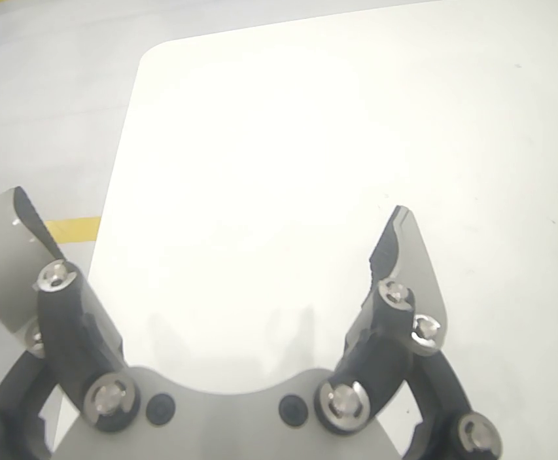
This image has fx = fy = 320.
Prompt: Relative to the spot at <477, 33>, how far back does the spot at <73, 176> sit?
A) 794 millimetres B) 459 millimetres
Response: A)

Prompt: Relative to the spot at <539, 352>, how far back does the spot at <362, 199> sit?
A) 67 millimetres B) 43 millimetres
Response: A)

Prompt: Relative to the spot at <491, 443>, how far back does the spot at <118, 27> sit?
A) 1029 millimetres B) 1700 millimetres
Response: B)

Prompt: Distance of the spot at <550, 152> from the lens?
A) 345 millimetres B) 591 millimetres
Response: A)

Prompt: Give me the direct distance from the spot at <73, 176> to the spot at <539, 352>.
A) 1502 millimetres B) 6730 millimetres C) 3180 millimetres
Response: A)

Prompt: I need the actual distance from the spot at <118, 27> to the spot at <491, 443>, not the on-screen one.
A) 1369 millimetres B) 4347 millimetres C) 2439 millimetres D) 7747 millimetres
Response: C)

